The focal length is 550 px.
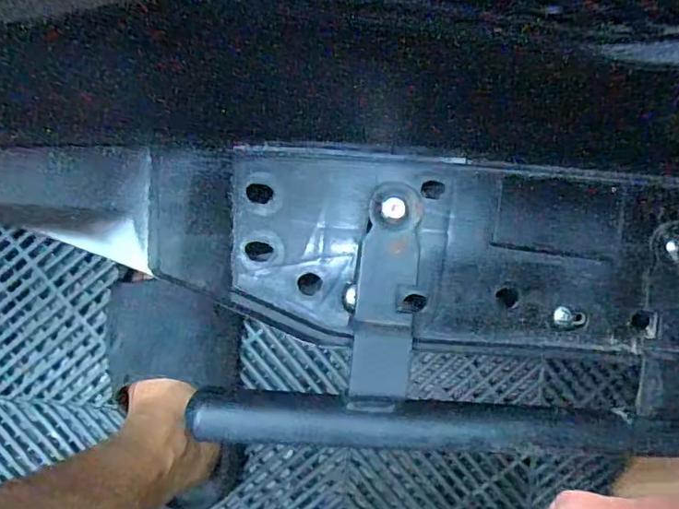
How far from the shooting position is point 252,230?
25.9cm

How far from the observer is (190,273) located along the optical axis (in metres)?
0.246

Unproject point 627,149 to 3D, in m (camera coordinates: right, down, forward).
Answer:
(0.153, -0.056, 0.285)

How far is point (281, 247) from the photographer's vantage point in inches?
10.39

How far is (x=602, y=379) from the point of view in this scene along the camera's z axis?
0.292 metres

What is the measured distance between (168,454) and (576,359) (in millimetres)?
325

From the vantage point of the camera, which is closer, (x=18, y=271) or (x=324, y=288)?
(x=324, y=288)

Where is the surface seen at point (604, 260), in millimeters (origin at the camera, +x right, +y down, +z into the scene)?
(143, 3, 290)

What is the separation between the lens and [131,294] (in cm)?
51.5

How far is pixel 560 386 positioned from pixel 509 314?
0.163 feet

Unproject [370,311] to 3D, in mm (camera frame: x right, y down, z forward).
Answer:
(15, 28, 267)

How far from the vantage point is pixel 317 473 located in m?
0.600

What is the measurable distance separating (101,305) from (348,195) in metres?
0.420

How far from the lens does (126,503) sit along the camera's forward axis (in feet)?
1.342

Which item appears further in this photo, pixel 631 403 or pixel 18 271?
pixel 18 271

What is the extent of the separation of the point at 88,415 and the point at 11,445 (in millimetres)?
87

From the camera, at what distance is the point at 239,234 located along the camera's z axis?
0.256m

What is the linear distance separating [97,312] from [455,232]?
45.0cm

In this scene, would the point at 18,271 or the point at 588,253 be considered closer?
the point at 588,253

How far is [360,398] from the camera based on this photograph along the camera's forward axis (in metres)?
0.267

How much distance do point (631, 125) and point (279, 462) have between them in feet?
1.584

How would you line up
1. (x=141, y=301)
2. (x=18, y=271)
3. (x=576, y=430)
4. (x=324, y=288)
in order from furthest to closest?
1. (x=18, y=271)
2. (x=141, y=301)
3. (x=576, y=430)
4. (x=324, y=288)

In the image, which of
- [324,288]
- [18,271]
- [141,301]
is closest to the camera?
[324,288]
